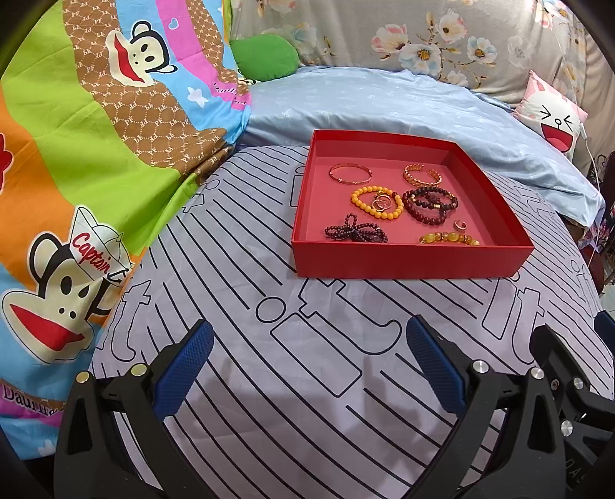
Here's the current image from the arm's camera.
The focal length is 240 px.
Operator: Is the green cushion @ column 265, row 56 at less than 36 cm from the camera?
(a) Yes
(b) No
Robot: b
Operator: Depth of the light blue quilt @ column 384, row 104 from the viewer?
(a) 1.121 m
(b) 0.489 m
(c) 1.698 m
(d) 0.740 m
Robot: b
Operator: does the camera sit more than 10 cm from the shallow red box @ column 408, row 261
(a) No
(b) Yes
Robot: b
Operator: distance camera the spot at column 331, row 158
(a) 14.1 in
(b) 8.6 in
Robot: a
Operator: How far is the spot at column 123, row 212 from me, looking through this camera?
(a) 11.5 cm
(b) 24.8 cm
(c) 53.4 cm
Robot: b
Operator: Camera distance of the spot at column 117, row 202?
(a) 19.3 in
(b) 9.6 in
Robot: b
